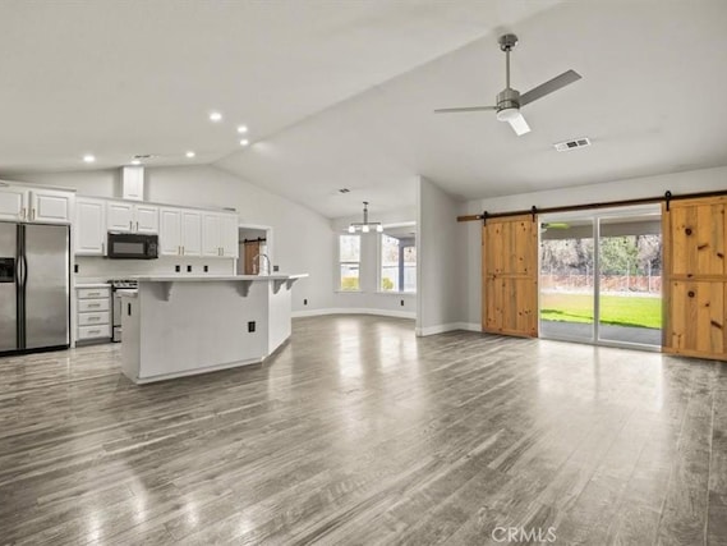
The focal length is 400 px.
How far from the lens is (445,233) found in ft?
24.1

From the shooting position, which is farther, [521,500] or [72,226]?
[72,226]

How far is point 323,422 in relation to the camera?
2955mm

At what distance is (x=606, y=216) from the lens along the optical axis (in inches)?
240

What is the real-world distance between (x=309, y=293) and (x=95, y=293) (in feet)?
15.4

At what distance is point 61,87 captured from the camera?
10.9 feet

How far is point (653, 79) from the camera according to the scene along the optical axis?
3.77 m

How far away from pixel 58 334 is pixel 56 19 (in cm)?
466

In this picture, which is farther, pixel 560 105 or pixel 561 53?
pixel 560 105

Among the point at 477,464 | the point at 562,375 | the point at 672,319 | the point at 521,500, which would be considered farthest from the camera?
the point at 672,319

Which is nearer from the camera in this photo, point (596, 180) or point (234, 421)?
point (234, 421)

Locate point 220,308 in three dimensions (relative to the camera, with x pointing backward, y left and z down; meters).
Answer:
(-4.45, 1.58, 0.39)

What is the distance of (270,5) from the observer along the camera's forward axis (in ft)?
8.54

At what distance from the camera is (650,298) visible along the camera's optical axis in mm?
5847

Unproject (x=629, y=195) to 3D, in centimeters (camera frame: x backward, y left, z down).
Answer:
(-583, -384, -113)

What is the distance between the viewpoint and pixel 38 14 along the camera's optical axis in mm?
2344

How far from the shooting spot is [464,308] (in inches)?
303

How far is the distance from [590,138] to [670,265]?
2138 mm

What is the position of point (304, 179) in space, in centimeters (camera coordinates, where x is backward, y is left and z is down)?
(-807, 118, -187)

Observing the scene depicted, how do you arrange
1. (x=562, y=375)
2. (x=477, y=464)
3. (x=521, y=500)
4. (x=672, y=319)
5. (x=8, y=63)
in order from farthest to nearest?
1. (x=672, y=319)
2. (x=562, y=375)
3. (x=8, y=63)
4. (x=477, y=464)
5. (x=521, y=500)

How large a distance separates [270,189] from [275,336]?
14.7 ft

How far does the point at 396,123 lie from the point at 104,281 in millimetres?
5271

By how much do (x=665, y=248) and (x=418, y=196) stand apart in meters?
3.59
